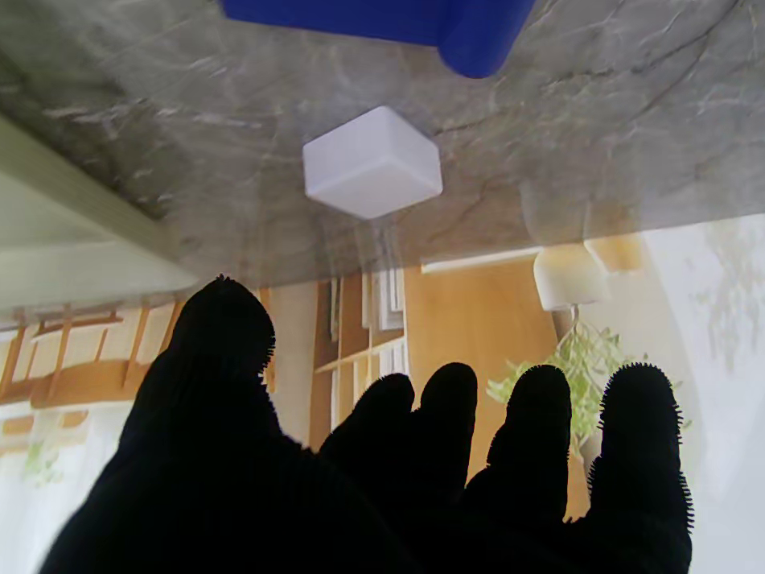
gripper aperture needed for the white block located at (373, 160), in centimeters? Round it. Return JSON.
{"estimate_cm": 7}
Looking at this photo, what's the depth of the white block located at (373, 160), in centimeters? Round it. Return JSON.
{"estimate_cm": 22}
